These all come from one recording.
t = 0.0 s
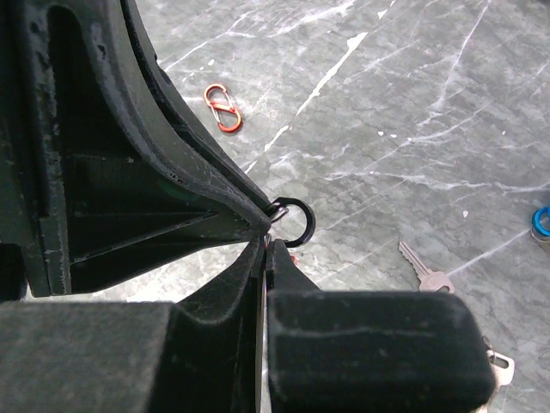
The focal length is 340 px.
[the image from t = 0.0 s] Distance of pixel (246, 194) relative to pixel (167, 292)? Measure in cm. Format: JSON {"result_cm": 18.6}
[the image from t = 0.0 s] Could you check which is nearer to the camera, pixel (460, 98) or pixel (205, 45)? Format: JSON {"result": "pixel (460, 98)"}
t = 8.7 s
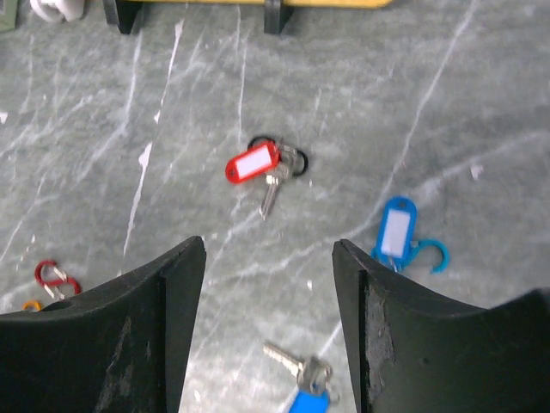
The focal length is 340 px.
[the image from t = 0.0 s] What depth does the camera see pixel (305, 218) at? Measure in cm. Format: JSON {"result_cm": 28.2}
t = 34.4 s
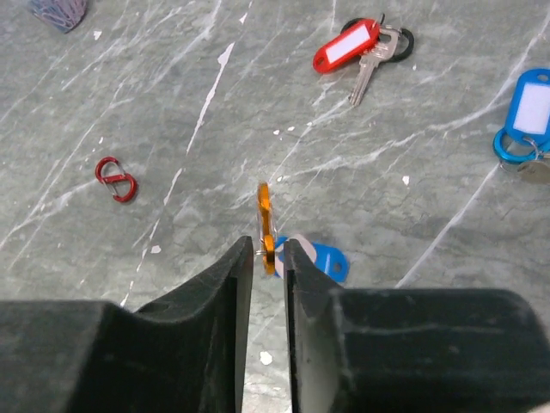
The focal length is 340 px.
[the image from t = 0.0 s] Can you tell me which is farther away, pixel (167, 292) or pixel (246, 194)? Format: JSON {"result": "pixel (167, 292)"}
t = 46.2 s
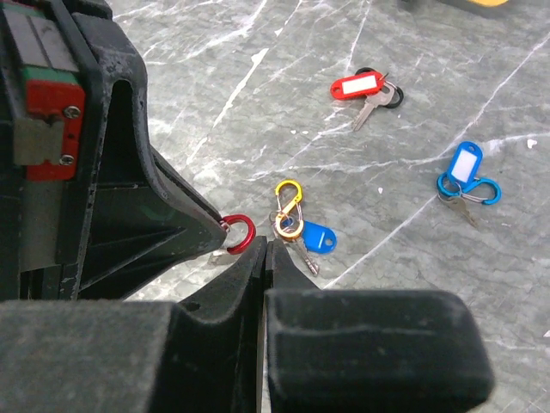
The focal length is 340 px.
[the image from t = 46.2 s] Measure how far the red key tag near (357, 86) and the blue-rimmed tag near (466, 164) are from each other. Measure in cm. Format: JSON {"result_cm": 11.7}
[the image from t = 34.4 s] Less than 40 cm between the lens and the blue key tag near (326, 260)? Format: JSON {"result": true}
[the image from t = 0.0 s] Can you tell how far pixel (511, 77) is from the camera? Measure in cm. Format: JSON {"result_cm": 28.0}
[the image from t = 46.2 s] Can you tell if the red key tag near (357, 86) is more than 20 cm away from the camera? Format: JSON {"result": true}
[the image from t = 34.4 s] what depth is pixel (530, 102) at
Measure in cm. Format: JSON {"result_cm": 17.3}
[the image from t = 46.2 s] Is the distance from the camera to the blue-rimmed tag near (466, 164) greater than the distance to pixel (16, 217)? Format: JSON {"result": true}
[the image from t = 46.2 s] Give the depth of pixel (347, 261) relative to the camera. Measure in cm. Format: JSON {"result_cm": 27.0}
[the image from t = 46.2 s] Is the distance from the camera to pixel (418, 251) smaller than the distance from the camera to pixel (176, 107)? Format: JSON {"result": true}
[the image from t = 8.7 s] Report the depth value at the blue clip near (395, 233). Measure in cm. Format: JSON {"result_cm": 23.0}
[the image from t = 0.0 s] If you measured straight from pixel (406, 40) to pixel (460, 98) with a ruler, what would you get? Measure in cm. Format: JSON {"result_cm": 7.1}
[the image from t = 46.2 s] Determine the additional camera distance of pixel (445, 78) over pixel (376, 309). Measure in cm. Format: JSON {"result_cm": 28.1}
